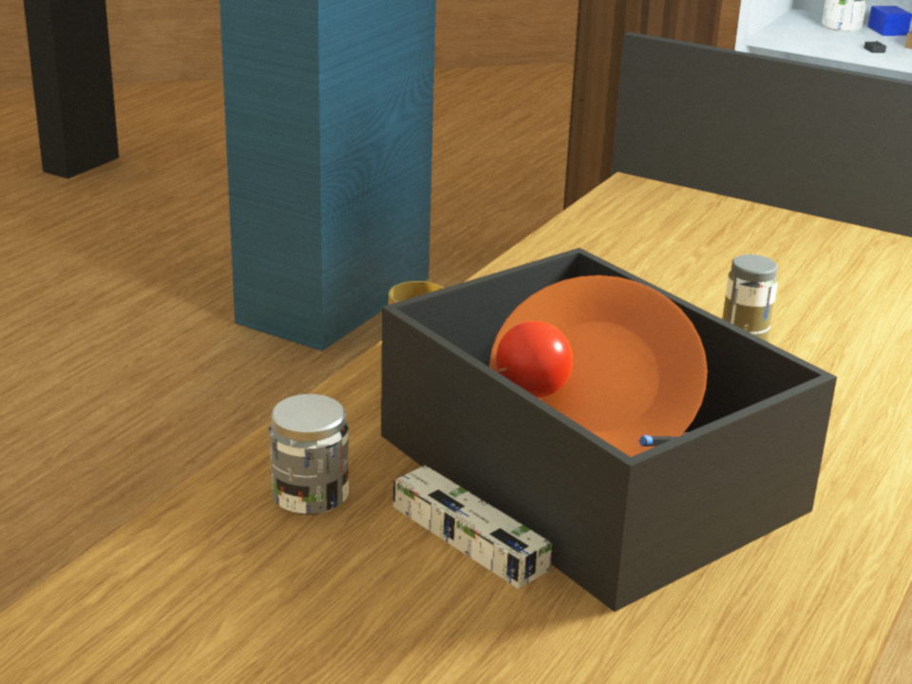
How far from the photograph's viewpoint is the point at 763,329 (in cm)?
174.4

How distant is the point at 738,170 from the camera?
2313 mm

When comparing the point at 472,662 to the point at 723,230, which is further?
the point at 723,230

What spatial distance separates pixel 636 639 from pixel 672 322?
1.223ft

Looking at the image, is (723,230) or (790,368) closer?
(790,368)

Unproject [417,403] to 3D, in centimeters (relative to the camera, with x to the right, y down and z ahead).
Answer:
(-4.3, 6.9, 153.2)

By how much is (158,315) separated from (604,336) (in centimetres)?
190.6

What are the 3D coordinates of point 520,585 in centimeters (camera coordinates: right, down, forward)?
(6.4, 24.4, 136.7)

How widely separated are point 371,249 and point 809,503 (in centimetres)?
180.0

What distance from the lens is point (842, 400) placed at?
5.670ft

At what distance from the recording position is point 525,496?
1.41m

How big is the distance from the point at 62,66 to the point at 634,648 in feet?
9.95

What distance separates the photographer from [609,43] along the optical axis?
9.796 feet

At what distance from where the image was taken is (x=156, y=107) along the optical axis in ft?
15.00

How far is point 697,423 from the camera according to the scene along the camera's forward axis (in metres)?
1.60

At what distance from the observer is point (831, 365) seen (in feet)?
5.94

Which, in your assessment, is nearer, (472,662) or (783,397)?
(472,662)
